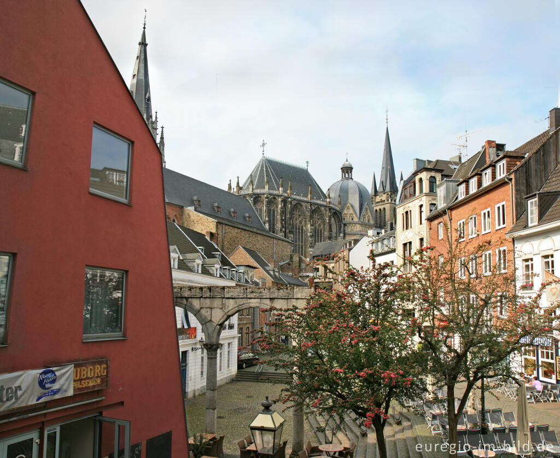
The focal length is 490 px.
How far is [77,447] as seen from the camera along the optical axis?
8.18 metres

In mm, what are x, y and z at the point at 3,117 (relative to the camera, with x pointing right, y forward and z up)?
(-4077, 7160, 1637)

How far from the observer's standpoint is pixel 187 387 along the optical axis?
77.1ft

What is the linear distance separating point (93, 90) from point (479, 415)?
1292cm

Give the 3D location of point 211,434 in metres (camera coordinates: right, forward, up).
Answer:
(-1.99, 14.05, -5.95)

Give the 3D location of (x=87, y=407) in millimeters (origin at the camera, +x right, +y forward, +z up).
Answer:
(-3208, 8102, -2984)

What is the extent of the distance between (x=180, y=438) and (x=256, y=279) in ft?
106

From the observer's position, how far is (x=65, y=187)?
8055mm

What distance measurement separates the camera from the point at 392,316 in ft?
36.2

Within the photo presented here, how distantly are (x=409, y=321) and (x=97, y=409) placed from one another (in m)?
6.46

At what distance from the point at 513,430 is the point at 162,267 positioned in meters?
10.0

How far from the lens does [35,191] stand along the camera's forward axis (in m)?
7.52

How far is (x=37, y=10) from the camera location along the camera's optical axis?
7.70 m

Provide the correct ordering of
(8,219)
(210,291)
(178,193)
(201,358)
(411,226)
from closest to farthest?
(8,219)
(210,291)
(201,358)
(411,226)
(178,193)

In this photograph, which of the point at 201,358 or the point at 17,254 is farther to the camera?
the point at 201,358

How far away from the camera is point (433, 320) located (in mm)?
10281

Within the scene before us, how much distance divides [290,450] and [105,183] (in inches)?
432

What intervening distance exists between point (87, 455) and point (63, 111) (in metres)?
5.86

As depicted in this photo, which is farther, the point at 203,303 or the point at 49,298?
the point at 203,303

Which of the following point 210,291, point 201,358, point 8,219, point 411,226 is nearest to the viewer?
point 8,219

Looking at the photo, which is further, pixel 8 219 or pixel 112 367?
pixel 112 367

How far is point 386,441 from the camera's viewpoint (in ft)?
49.1

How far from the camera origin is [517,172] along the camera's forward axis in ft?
66.3
